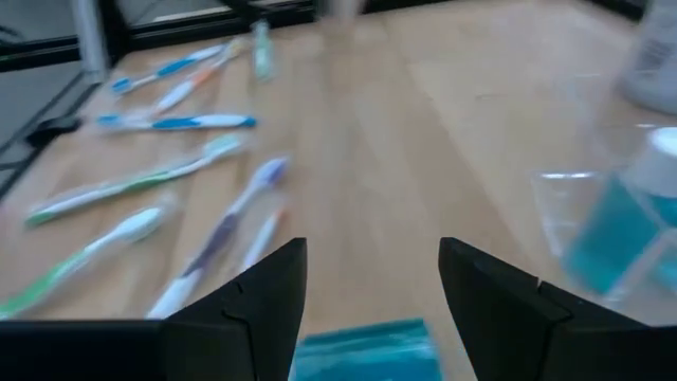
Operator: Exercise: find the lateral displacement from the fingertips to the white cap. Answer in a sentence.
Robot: Compared with the fingertips, the white cap sits off to the side by 118 mm right.
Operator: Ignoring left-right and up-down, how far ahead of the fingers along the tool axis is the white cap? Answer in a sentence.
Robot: The approach depth from the fingertips to the white cap is about 38 mm.
